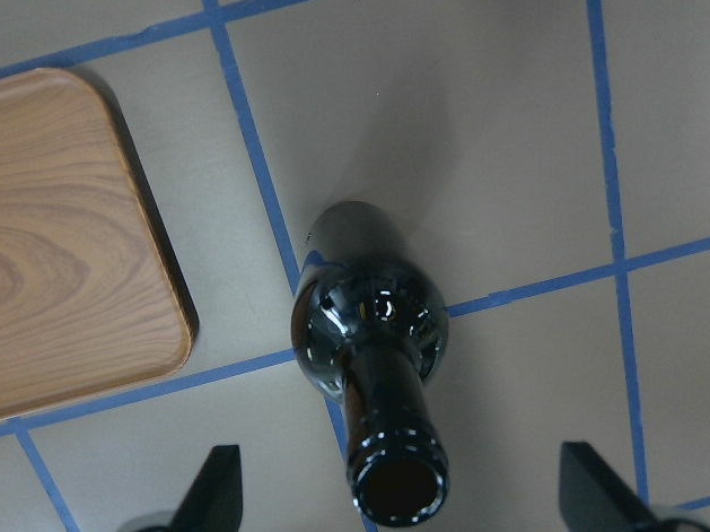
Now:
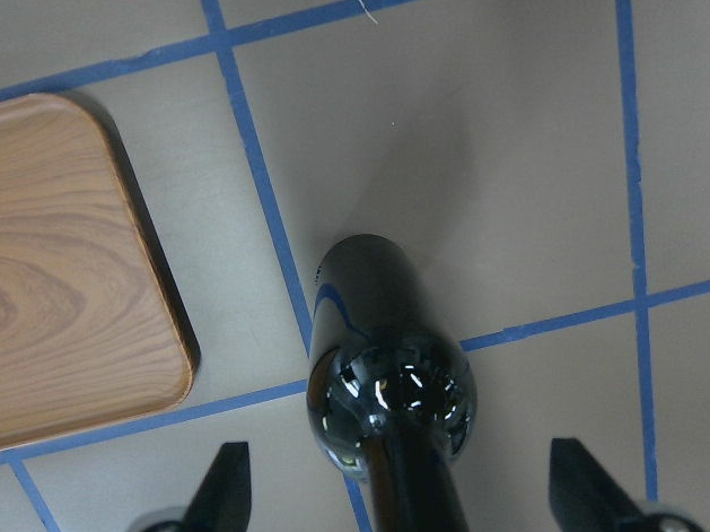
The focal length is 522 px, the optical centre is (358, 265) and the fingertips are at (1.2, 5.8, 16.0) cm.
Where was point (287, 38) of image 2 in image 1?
[276, 14]
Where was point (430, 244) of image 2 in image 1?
[415, 211]
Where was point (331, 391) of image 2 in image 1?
[312, 322]
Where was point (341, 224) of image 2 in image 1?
[331, 190]
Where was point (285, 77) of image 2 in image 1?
[274, 51]
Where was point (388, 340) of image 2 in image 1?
[365, 270]
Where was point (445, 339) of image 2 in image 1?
[421, 274]
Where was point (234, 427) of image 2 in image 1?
[232, 394]
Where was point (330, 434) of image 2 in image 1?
[315, 363]
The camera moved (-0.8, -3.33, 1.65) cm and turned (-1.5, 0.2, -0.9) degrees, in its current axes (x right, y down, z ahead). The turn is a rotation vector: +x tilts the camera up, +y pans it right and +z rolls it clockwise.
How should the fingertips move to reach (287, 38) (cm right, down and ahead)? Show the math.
Same point in image 1: (276, 14)
Lens distortion: small
Without the rotation = (276, 14) rotated by (1.5, -0.2, 0.9) degrees = (277, -4)
Shift in y = -4 − 38 = -42 px
Pixels from centre = -4 − 265 = -269 px
Depth = (focal length × move down − pixels from centre × move ahead) ÷ shift = (522 × (-3.33) − (-269) × 1.65) ÷ (-42) = (-1738.26 − (-443.85)) ÷ (-42) = -1294.41 ÷ (-42) = 30.8 cm
Right of the camera = (x − centre x) × depth ÷ focal length = (287 − 358) × 30.8 ÷ 522 = -4.2 cm
Down from the camera = (y − centre y) × depth ÷ focal length = (38 − 265) × 30.8 ÷ 522 = -13.4 cm
From the fingertips = (right, down, depth) − fingertips = (-4.2, -13.4, 30.8) − (1.2, 5.8, 16.0) = (-5.4, -19.2, 14.8) cm
Between the fingers? no
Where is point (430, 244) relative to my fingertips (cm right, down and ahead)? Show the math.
Same point in image 1: (415, 211)
Lens distortion: small
Without the rotation = (415, 211) rotated by (1.5, -0.2, 0.9) degrees = (414, 198)
Shift in y = 198 − 244 = -46 px
Pixels from centre = 198 − 265 = -67 px
Depth = (focal length × move down − pixels from centre × move ahead) ÷ shift = (522 × (-3.33) − (-67) × 1.65) ÷ (-46) = (-1738.26 − (-110.55)) ÷ (-46) = -1627.71 ÷ (-46) = 35.4 cm
Right of the camera = (x − centre x) × depth ÷ focal length = (430 − 358) × 35.4 ÷ 522 = 4.9 cm
Down from the camera = (y − centre y) × depth ÷ focal length = (244 − 265) × 35.4 ÷ 522 = -1.4 cm
From the fingertips = (right, down, depth) − fingertips = (4.9, -1.4, 35.4) − (1.2, 5.8, 16.0) = (3.7, -7.2, 19.4) cm
Between the fingers? no
